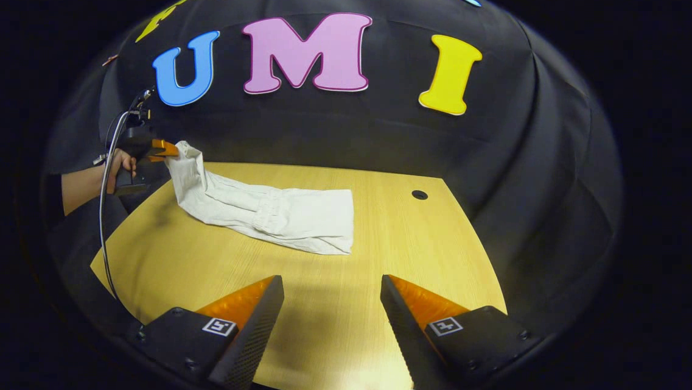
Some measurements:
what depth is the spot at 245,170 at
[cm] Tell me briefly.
The distance from the camera to the spot at 245,170 is 70.1 centimetres.
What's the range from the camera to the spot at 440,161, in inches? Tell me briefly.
From the lens, the spot at 440,161 is about 26.0 inches away.
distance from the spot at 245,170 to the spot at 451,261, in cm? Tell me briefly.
The Euclidean distance from the spot at 245,170 to the spot at 451,261 measures 78.0 centimetres.
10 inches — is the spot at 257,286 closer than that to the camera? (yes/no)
Yes.
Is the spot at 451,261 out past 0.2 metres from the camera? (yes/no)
Yes.
